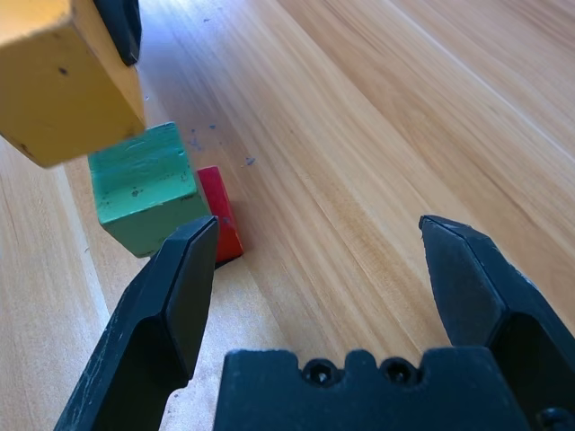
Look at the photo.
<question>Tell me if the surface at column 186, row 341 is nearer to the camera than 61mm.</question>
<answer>Nope</answer>
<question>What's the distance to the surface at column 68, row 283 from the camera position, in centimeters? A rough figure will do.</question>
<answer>21cm or so.</answer>
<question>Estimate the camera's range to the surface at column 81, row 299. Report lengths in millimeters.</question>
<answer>Its depth is about 204mm.</answer>
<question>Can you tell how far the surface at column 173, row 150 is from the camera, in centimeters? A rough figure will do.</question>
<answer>I'd estimate 16cm.</answer>
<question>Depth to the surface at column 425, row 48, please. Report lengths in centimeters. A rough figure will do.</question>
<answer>The camera is 30cm from the surface at column 425, row 48.</answer>
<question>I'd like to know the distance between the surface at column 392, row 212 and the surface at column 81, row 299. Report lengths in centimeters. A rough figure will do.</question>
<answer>Close to 20cm.</answer>
